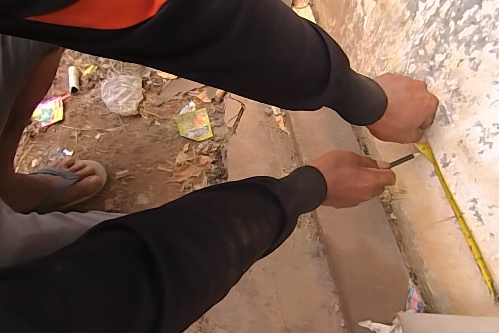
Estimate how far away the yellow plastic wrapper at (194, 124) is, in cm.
75.3
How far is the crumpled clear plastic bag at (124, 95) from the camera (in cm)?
78.5
